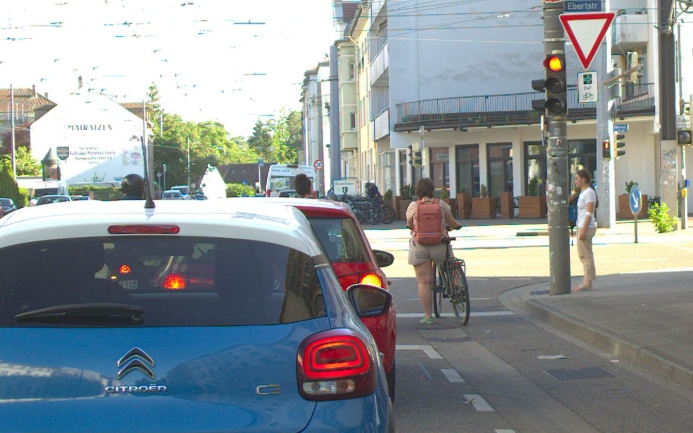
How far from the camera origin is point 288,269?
19.5 ft

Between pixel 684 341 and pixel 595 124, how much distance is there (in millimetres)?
53163

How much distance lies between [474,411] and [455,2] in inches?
2453

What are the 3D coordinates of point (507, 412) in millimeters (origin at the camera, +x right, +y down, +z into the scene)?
(1120, 1357, 12303)

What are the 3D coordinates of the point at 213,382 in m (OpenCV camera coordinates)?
(-0.42, 0.52, 5.63)

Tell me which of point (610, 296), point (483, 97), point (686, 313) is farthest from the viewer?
point (483, 97)

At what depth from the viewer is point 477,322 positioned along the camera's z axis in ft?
66.4

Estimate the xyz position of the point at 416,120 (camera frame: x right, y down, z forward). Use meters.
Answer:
(2.95, -4.01, 73.98)

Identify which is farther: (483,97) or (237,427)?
(483,97)

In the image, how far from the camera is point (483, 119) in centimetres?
6826

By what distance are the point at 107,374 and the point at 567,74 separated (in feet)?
228

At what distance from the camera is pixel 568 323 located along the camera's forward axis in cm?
1936

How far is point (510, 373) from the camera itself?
50.0 ft

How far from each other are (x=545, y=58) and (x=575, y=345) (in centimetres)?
5760

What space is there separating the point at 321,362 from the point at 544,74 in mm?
68942

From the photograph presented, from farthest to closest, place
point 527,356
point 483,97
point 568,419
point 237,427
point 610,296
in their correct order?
point 483,97
point 610,296
point 527,356
point 568,419
point 237,427

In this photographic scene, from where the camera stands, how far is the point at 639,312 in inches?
748

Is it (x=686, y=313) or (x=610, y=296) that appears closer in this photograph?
(x=686, y=313)

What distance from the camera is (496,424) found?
1174 centimetres

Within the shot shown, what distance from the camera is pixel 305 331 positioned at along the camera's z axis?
5.67m

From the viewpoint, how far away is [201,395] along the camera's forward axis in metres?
5.59

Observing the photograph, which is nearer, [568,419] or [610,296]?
[568,419]

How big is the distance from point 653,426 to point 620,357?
4.58 metres
